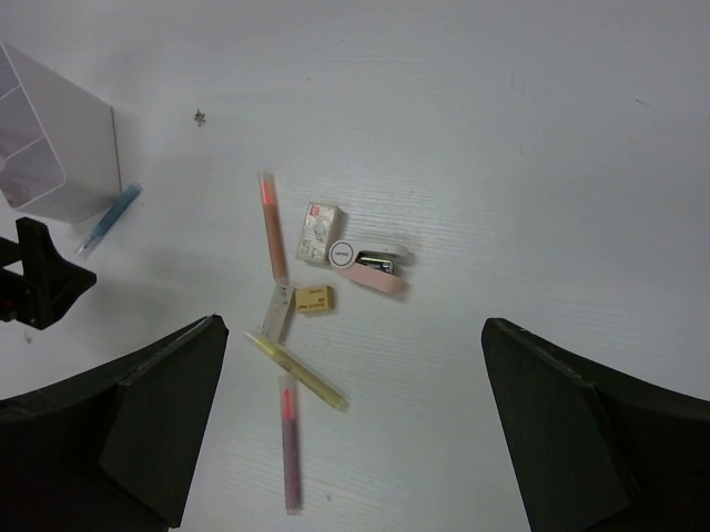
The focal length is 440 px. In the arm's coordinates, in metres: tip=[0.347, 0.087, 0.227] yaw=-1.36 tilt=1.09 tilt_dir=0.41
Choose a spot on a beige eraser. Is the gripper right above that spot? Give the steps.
Beige eraser: pixel (314, 298)
Where the gripper would land: (453, 339)
Offset right in the picture ≈ -0.120 m
Offset up in the picture ≈ 0.037 m
Picture right, in the arm's axes = (cos(yaw), sin(yaw)) = (cos(-1.36), sin(-1.36)) = (0.209, -0.978)
Picture up, in the arm's axes = (-sin(yaw), cos(yaw)) = (0.978, 0.209)
Move = offset right * picture right + offset up * picture up = -0.120 * (0.209, -0.978) + 0.037 * (0.978, 0.209) = (0.011, 0.125) m
New position = tip + move = (0.347, 0.087) + (0.011, 0.125) = (0.358, 0.212) m
Length of the move = sqrt(0.011^2 + 0.125^2) = 0.125 m
Lined up (within 0.02 m)? 0.125 >= 0.02, so no
